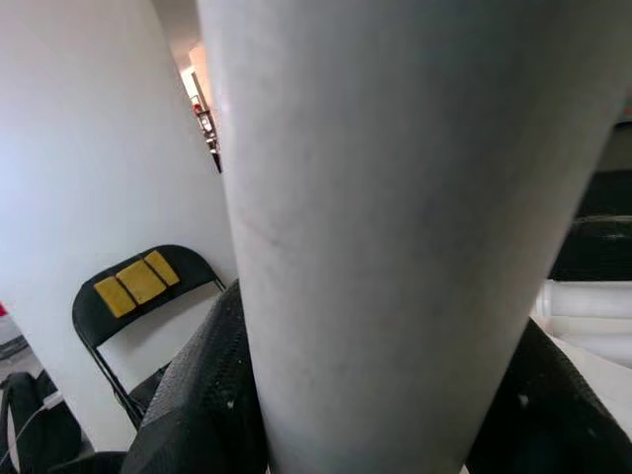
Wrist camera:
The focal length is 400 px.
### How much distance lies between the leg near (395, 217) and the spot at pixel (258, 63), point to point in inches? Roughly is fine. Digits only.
1

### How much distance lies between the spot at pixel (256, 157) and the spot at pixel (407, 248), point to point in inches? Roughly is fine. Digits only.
1

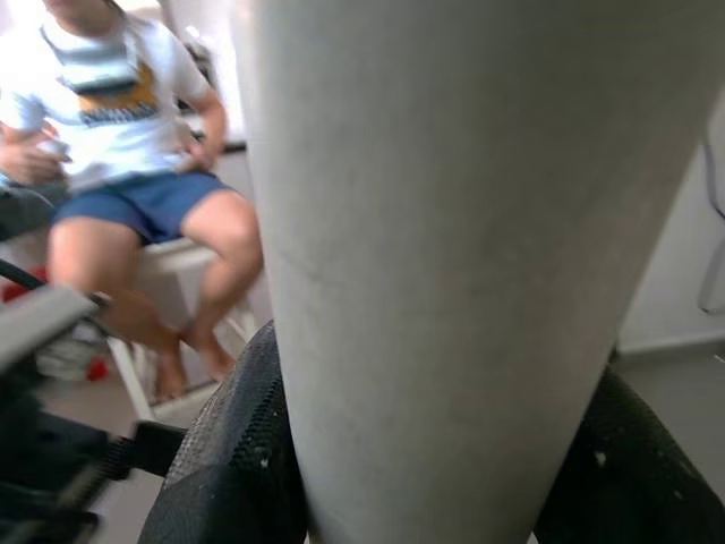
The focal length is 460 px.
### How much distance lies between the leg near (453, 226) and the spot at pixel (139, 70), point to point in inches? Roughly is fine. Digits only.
49

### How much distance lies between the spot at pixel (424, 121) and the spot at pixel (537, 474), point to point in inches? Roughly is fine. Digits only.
2

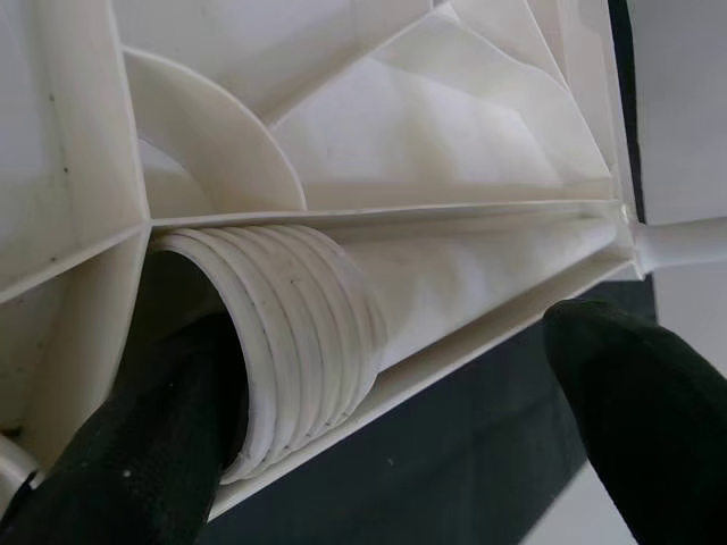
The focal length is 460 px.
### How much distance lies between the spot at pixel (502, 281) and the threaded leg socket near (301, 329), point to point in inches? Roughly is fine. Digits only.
4

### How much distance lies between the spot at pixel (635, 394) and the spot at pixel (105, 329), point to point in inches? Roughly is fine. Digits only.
3

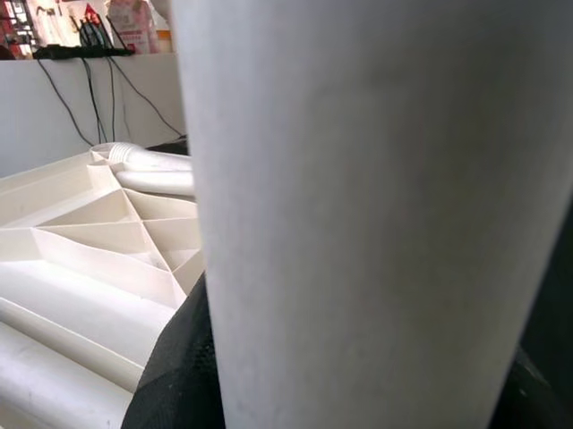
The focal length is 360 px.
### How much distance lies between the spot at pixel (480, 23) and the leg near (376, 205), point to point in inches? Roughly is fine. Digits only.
1

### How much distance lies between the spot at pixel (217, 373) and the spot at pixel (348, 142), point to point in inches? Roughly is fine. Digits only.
2

